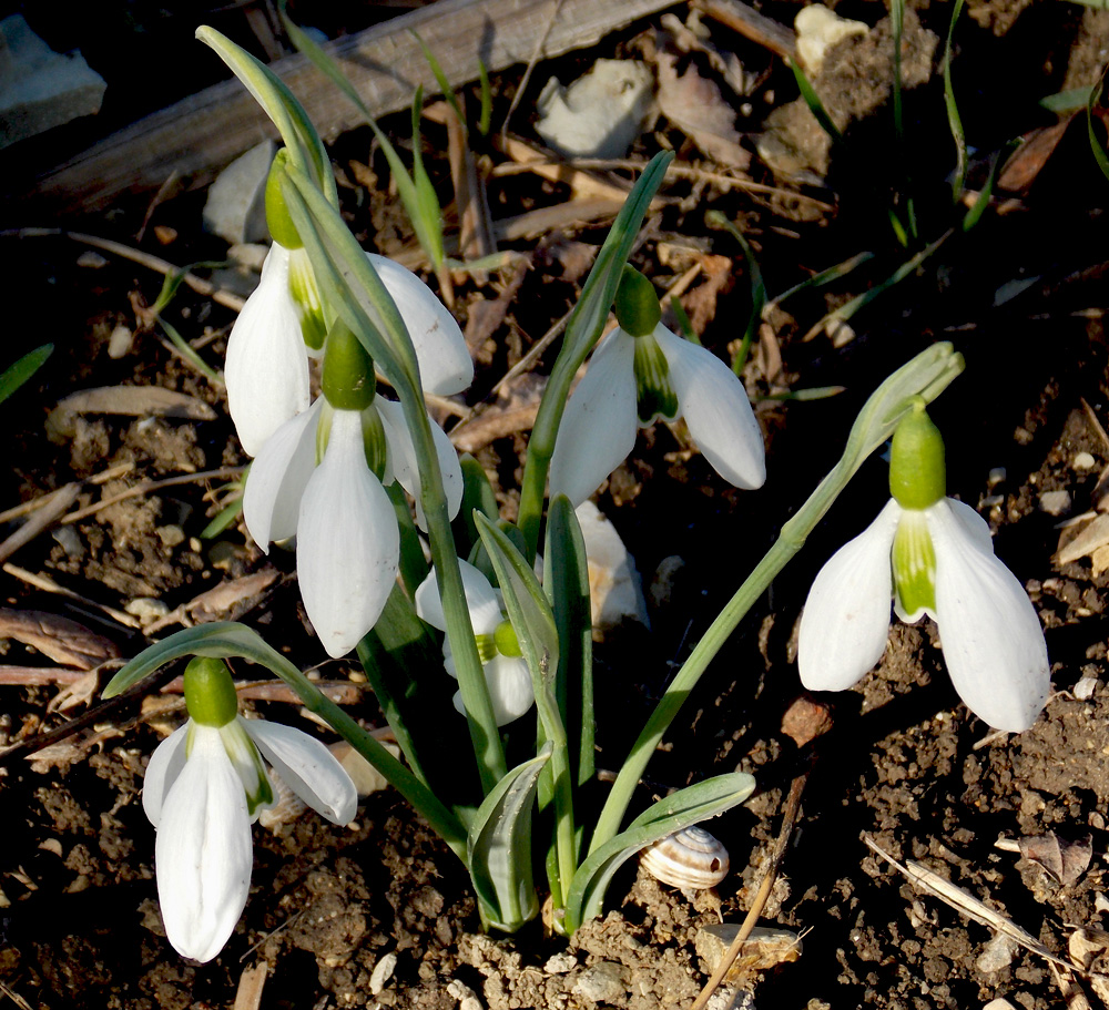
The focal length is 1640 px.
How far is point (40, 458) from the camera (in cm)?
35.7
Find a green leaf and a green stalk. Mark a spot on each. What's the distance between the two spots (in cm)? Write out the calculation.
Green leaf: at (582, 340), depth ≈ 23.1 cm
Green stalk: at (780, 552), depth ≈ 22.7 cm
Difference across the image ≈ 4.0 cm
Depth difference = 23.1 - 22.7 = 0.4 cm
Total distance = √(difference across the image² + depth difference²) = √(4.0² + 0.4²) = 4.0 cm
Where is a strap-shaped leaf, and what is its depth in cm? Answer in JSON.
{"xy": [311, 697], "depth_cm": 22.6}
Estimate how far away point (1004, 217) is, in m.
0.389
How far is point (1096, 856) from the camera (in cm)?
28.0
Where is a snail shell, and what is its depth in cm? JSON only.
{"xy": [687, 859], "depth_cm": 26.8}
